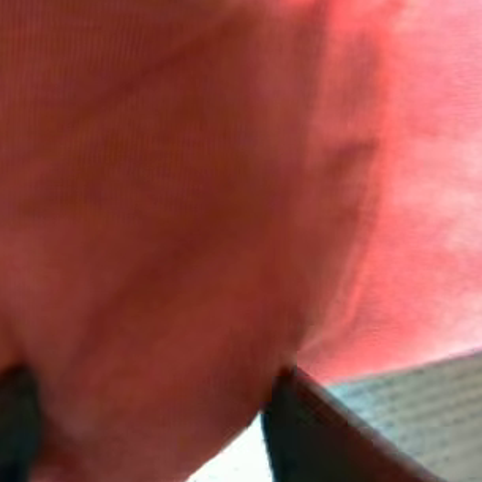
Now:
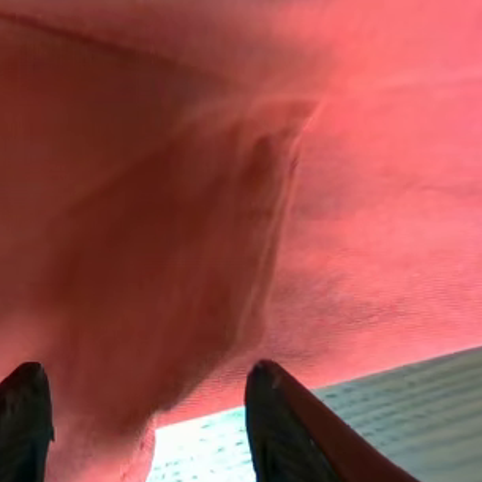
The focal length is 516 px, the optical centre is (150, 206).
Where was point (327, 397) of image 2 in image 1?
[416, 374]
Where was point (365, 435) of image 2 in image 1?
[460, 422]
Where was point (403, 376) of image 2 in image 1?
out of view
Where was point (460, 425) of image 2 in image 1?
out of view
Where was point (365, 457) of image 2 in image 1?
on the gripper
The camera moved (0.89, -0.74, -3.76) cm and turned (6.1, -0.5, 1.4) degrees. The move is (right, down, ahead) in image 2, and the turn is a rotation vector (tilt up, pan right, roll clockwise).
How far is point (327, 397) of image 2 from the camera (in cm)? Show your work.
Same point in image 1: (416, 374)
Lens distortion: small
Without the rotation = (416, 374) rotated by (-6.1, 0.5, -1.4) degrees = (438, 431)
Shift in x = 438 − 327 = 111 px
Pixels from centre = 438 − 150 = 288 px
Depth = (focal length × move right − pixels from centre × move ahead) / shift = (516 × 0.89 − 288 × (-3.76)) / 111 = (459.24 − (-1082.88)) / 111 = 1542.12 / 111 = 13.9 cm
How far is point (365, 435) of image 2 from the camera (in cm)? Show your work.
Same point in image 1: (460, 422)
Lens distortion: too large to triangulate
Estimated depth ≈ 13.9 cm
